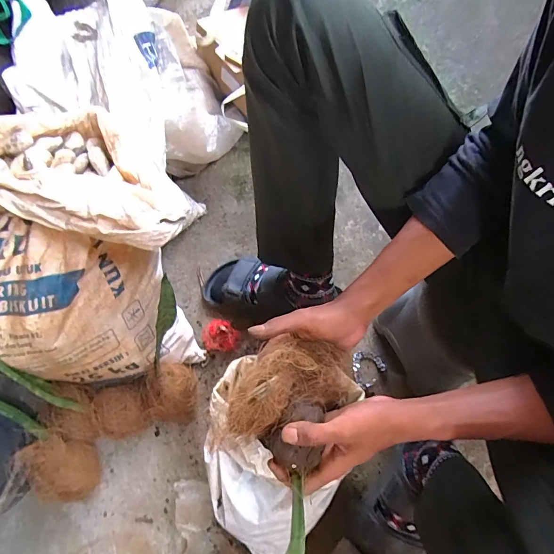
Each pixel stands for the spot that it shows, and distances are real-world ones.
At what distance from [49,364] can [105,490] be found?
0.811 ft

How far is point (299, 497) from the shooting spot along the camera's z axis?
0.360 meters

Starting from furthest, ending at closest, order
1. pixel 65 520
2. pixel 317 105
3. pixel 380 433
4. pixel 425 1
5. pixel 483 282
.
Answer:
1. pixel 425 1
2. pixel 65 520
3. pixel 483 282
4. pixel 317 105
5. pixel 380 433

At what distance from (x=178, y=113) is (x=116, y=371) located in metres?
0.473

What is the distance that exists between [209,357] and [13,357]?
0.297 m

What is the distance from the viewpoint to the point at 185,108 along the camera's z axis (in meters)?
0.716

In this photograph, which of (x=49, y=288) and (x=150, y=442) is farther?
(x=150, y=442)

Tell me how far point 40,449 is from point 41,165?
0.421 m

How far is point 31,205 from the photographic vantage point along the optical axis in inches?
16.39

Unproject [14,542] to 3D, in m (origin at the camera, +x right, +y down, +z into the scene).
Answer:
(-0.406, 0.410, 0.567)

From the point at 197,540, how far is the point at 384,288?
0.490 m

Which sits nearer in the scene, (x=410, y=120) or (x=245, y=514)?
(x=410, y=120)

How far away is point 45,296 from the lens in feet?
1.564

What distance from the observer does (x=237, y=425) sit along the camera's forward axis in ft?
1.181

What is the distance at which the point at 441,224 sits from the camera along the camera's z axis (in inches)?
15.75

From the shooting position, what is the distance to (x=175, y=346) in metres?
0.625

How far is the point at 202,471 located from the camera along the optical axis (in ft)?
2.006

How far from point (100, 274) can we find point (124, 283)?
1.32 inches

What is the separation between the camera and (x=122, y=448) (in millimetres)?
619

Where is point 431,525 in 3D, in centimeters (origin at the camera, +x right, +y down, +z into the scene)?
(17.7, 28.4, 42.0)

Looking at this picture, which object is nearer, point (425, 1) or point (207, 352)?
point (207, 352)

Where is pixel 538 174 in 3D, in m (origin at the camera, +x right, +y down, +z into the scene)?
(0.194, -0.077, 0.273)

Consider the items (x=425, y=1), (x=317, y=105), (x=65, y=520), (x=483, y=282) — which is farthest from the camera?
(x=425, y=1)
